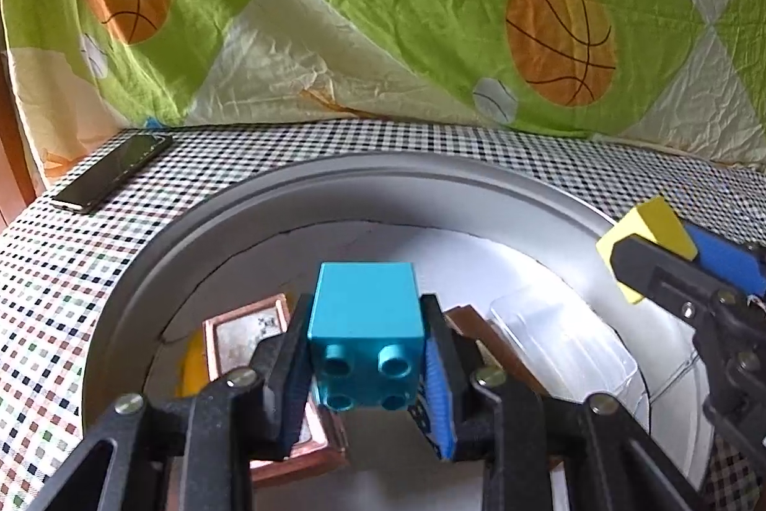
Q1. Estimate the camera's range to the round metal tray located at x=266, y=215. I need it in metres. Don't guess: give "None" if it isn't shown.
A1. 0.228 m

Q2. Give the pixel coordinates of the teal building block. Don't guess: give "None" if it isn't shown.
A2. x=364, y=314

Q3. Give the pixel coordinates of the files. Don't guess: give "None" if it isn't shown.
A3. None

